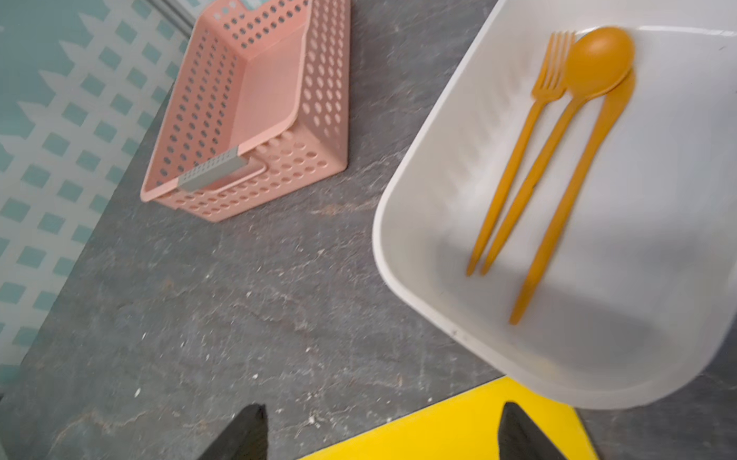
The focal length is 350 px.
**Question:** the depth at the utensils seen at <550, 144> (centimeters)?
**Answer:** Depth: 23 centimeters.

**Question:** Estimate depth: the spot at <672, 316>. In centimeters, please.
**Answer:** 17 centimeters from the camera.

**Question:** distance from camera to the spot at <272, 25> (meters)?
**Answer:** The camera is 0.50 meters from the spot at <272, 25>.

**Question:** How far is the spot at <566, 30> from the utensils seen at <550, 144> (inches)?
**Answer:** Estimated: 4 inches.

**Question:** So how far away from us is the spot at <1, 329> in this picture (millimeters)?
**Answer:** About 614 millimeters from the camera.

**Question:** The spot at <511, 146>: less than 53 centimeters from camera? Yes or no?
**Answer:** yes

